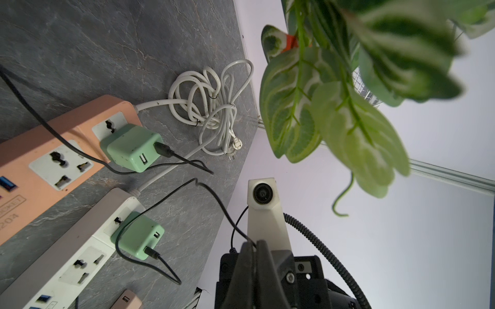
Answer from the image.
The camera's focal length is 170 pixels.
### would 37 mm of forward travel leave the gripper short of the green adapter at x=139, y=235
yes

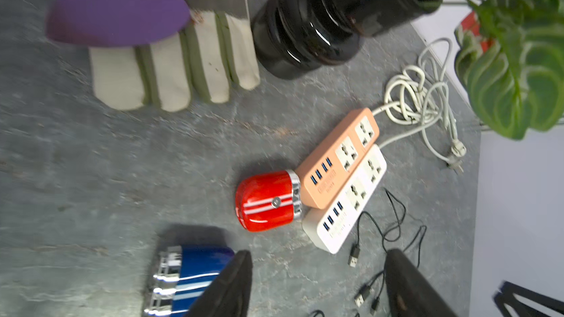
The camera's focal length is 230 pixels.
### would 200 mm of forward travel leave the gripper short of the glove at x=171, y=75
no

